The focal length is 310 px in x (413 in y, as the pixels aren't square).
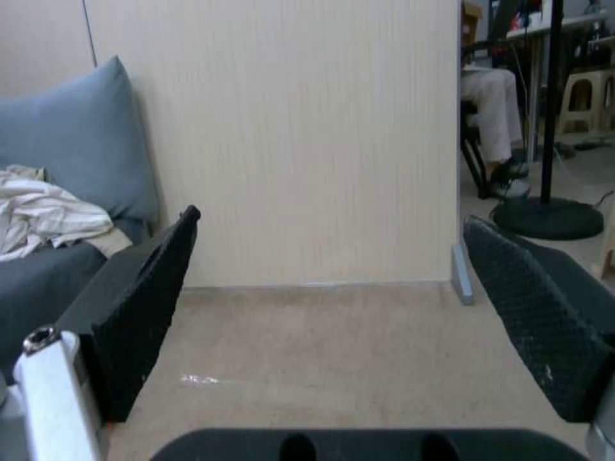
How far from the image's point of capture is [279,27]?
3.266ft

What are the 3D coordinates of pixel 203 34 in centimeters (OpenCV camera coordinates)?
(-35.0, -48.8, 104.6)

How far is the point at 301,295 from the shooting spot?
113.1 cm

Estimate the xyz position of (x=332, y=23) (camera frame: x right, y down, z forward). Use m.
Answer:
(0.075, -0.476, 0.964)

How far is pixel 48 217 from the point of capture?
948 mm

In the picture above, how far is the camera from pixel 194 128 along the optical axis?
3.685 ft

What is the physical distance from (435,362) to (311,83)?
717mm

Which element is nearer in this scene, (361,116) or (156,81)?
(361,116)

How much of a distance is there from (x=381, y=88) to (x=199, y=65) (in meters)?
0.615

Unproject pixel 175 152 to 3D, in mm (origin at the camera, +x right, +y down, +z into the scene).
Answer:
(-488, -212, 1158)

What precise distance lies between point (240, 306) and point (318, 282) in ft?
0.948

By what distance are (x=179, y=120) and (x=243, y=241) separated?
402 mm

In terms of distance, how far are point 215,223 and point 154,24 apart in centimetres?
55.3

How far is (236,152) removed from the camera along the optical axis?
111.3 centimetres

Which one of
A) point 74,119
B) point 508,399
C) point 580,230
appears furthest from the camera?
point 580,230

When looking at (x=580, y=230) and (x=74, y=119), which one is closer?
(x=74, y=119)

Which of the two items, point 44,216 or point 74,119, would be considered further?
point 74,119

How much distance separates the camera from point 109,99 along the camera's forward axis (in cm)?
103.5

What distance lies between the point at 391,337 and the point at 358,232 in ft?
1.044

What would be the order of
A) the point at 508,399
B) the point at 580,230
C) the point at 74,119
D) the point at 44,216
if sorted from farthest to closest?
the point at 580,230, the point at 74,119, the point at 44,216, the point at 508,399

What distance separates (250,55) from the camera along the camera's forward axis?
103.1 centimetres

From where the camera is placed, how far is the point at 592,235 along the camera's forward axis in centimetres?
120.4

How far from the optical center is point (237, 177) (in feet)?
3.721
